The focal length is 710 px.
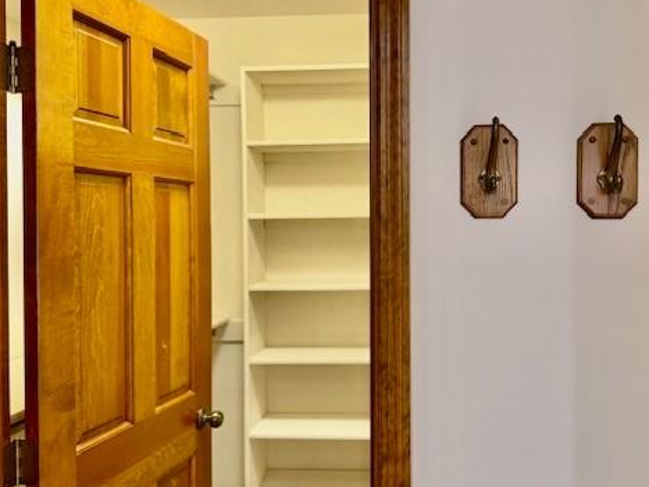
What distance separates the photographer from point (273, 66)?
124 inches

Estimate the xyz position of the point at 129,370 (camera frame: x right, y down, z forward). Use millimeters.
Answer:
(-455, 298, 1702)

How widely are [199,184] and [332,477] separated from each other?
1680 mm

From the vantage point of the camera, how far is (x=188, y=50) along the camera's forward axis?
1.99 m

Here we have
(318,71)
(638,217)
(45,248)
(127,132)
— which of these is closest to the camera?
(638,217)

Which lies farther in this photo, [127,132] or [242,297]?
[242,297]

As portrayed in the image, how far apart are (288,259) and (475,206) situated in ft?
6.70

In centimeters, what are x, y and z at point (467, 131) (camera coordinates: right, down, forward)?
(25, -19, 121)

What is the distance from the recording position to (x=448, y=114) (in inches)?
47.6

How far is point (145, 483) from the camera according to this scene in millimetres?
1763

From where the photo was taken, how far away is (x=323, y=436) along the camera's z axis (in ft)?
9.38

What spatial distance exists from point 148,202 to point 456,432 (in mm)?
957

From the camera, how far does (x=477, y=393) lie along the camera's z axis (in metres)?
1.21

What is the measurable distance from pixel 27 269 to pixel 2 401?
25cm

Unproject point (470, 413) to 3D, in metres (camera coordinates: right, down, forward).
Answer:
(0.25, 0.29, 1.22)

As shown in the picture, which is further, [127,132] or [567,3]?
[127,132]

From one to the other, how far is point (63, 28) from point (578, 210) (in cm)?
108

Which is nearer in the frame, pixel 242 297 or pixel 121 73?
pixel 121 73

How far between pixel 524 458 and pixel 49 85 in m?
1.15

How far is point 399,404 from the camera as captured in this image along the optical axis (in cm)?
121

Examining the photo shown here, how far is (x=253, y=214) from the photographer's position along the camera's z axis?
2.94 m

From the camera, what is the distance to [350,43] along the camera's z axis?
321 centimetres

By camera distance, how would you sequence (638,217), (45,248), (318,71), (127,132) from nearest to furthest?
(638,217) < (45,248) < (127,132) < (318,71)
